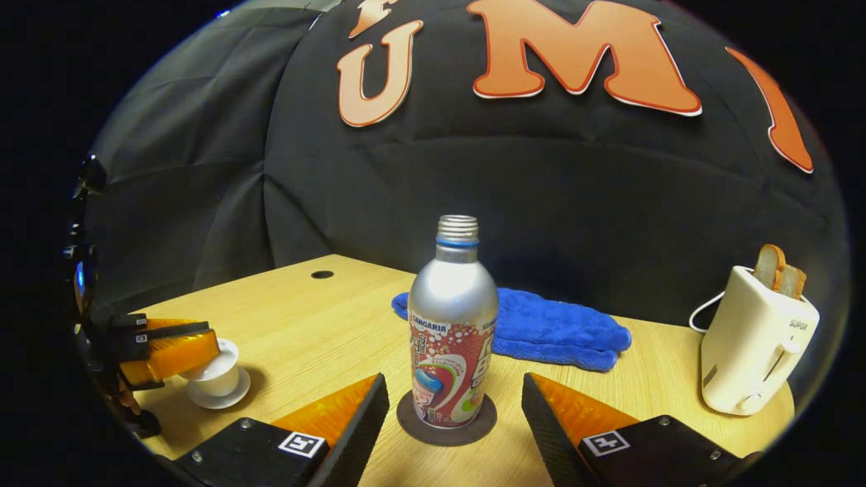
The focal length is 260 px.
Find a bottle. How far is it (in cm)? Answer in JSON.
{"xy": [452, 317], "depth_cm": 14.1}
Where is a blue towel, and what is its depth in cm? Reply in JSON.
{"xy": [547, 331], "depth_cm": 31.3}
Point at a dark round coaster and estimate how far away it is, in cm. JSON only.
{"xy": [444, 436], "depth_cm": 17.7}
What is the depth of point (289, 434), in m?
0.064
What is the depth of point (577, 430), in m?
0.077
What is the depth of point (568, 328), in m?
0.314
